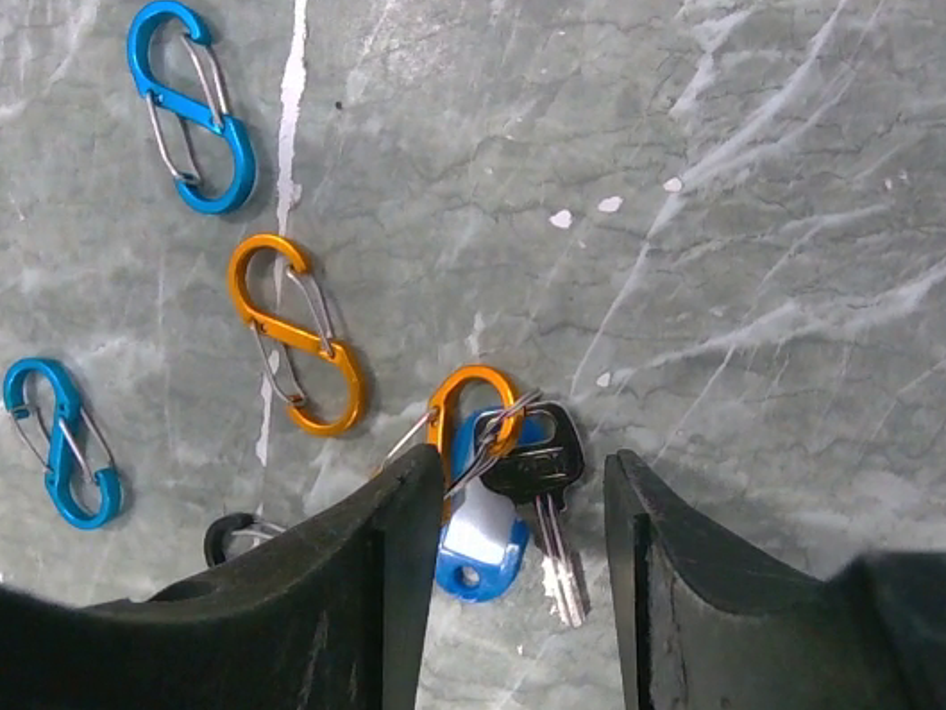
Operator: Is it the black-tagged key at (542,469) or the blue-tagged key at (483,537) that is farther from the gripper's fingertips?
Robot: the blue-tagged key
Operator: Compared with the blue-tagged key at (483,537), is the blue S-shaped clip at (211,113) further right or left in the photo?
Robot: left
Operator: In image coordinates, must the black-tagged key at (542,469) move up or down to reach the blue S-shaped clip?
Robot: up
